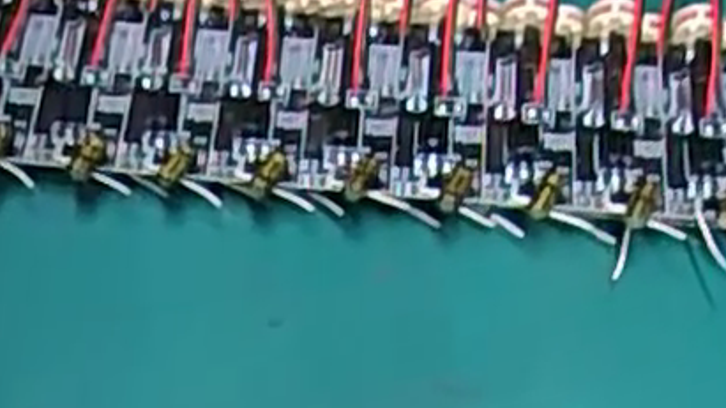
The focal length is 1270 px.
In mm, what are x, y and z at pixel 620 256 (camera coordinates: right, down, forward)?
(44, 9, 218)

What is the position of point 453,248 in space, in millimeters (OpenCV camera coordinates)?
(16, 8, 220)

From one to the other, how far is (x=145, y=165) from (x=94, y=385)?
0.040 meters

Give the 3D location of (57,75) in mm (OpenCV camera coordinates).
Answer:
(-54, -23, 226)

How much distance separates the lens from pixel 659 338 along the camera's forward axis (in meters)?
0.210

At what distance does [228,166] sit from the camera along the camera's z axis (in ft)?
0.722

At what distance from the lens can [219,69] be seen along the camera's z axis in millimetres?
231

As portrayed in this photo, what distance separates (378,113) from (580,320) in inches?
1.99

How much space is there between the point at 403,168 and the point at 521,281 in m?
0.028

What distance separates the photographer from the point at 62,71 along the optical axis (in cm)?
22.6

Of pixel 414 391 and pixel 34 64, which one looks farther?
pixel 34 64

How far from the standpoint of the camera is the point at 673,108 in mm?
230

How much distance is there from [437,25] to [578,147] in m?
0.035

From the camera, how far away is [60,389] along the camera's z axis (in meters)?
0.200

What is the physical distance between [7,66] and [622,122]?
0.109 m

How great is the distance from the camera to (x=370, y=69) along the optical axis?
0.230 metres

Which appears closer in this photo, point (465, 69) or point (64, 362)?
point (64, 362)

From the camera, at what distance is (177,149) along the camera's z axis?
0.717ft

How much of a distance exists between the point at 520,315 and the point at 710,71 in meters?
0.060

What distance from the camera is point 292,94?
8.95 inches

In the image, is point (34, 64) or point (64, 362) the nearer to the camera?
point (64, 362)
